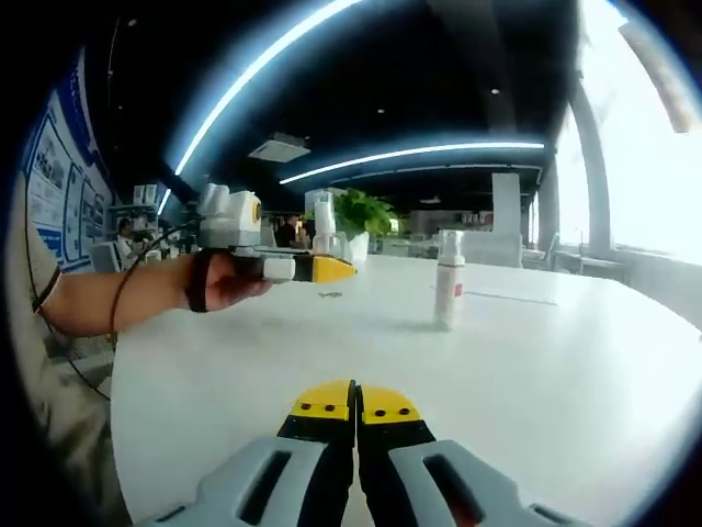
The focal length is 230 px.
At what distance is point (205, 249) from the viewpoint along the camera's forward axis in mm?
219

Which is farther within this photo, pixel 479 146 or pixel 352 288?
pixel 479 146

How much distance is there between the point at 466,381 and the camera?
6.31 inches

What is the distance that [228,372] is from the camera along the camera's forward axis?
16.2 centimetres

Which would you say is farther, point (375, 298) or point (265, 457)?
point (375, 298)

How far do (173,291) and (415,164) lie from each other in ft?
16.079

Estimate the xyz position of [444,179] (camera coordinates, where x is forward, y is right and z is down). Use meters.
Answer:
(4.773, 1.907, -2.079)

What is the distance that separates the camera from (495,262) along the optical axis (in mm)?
1022

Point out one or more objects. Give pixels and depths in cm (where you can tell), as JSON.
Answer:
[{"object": "large white tabletop", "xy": [570, 362]}, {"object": "potted plant", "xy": [362, 214], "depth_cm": 89.7}]

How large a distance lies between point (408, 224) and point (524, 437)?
5.365m

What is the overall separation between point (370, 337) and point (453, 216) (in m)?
5.358

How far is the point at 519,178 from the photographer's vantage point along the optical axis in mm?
4038

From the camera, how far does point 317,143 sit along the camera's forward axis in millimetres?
3553

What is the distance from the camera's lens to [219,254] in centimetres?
21.6

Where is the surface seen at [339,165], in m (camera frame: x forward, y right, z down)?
(4.283, -0.428, -2.099)

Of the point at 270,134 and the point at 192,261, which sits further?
the point at 270,134

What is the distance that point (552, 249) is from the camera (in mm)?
1915

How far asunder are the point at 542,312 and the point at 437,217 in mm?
5145
